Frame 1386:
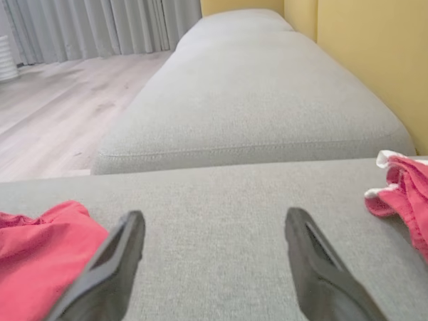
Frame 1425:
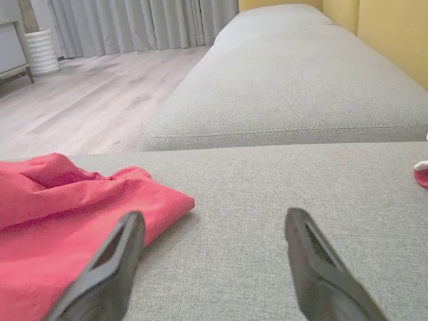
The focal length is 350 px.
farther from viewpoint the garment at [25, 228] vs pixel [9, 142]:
pixel [9, 142]
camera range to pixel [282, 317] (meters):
0.20
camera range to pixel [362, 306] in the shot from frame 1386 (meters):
0.07
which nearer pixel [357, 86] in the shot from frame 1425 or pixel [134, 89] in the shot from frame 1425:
pixel [357, 86] in the shot from frame 1425
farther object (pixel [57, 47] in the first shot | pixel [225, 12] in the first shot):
pixel [57, 47] in the first shot
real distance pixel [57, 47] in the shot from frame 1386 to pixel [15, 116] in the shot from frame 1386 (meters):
1.89
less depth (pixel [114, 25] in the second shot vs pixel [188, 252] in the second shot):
pixel [188, 252] in the second shot
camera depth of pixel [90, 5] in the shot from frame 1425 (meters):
3.69
